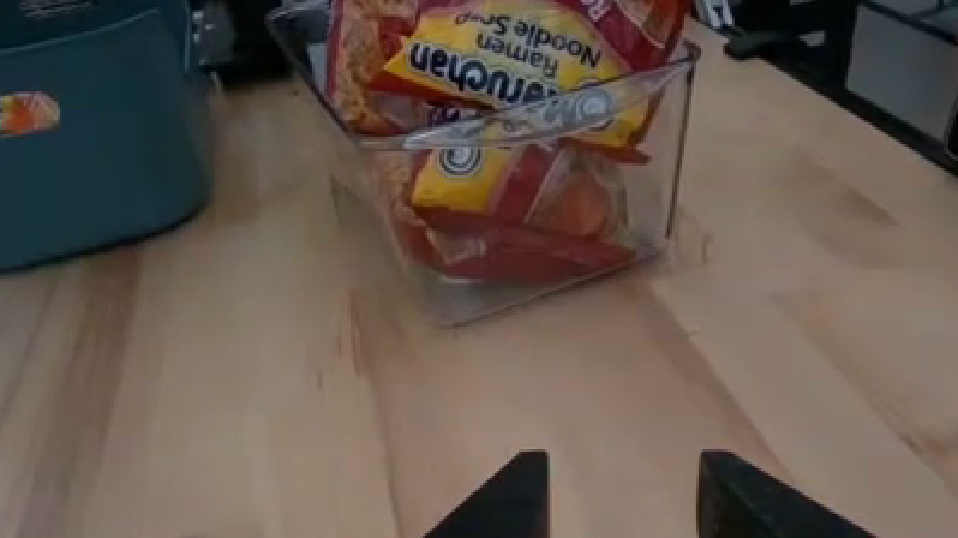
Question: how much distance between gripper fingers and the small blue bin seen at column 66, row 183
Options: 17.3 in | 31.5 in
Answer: 17.3 in

